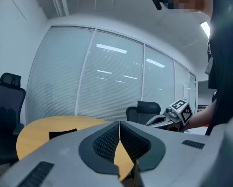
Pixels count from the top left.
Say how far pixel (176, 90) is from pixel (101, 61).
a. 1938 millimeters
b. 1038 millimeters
a.
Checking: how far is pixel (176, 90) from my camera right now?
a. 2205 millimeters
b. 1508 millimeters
b.
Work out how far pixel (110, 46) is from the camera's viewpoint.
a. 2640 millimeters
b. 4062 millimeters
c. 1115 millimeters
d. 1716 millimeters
c.
